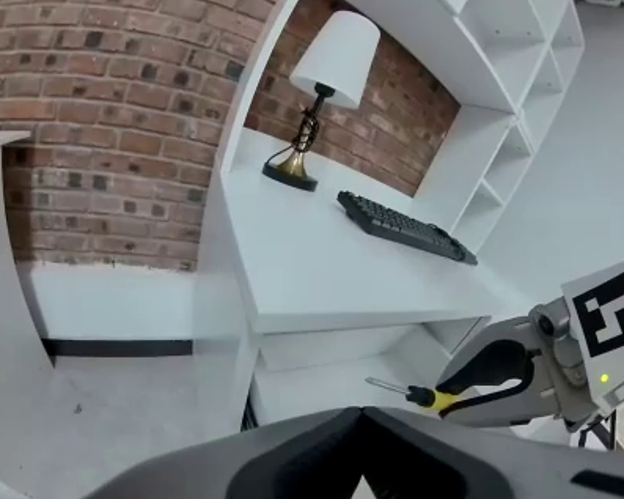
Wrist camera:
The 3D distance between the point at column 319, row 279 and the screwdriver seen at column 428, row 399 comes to 134 millimeters.
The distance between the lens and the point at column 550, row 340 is 118 millimeters.
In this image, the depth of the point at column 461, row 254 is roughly 519 millimeters.
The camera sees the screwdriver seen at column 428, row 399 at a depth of 153 millimeters.
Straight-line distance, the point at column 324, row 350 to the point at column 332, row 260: 170 millimeters.
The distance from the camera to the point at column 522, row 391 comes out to 121 millimeters.
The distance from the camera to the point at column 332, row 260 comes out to 230 millimeters.
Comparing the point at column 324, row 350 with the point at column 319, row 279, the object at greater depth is the point at column 324, row 350.
